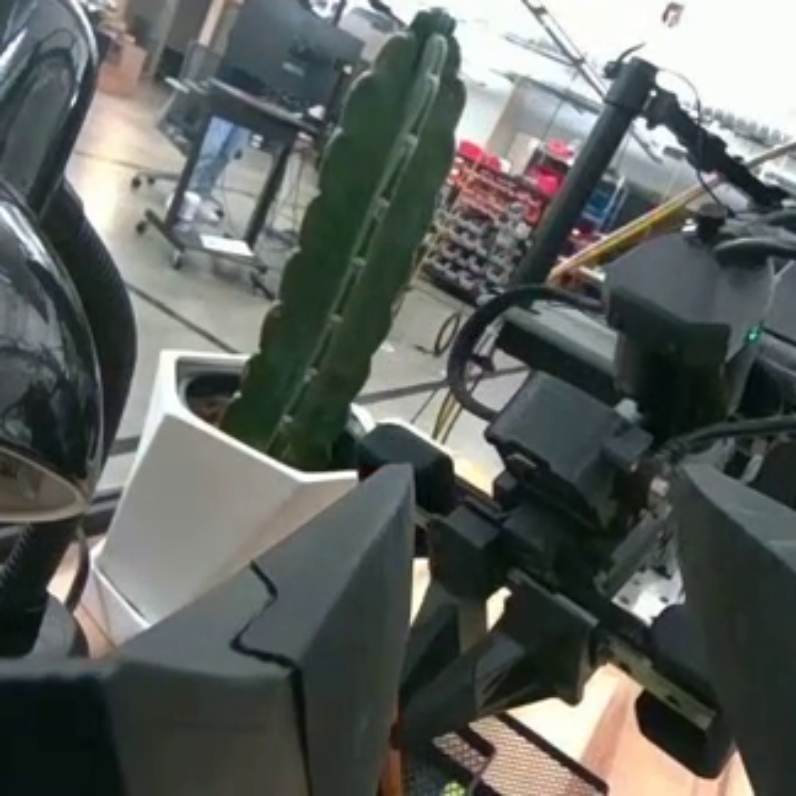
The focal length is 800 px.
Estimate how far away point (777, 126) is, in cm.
361.0
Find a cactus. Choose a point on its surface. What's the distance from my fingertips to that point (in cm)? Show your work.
Where the fingertips would meet: pixel (549, 502), depth ≈ 11.0 cm
Cactus: pixel (389, 148), depth ≈ 38.4 cm
Ahead = object depth - fingertip depth = 38.4 - 11.0 = 27.4 cm
Right of the fingertips ≈ -5.2 cm
Down from the fingertips ≈ -12.2 cm
Total distance = √(ahead² + right² + down²) = √(27.4² + (-5.2)² + (-12.2)²) = 30.4 cm
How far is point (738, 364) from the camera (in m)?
0.318
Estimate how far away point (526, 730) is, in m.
0.494
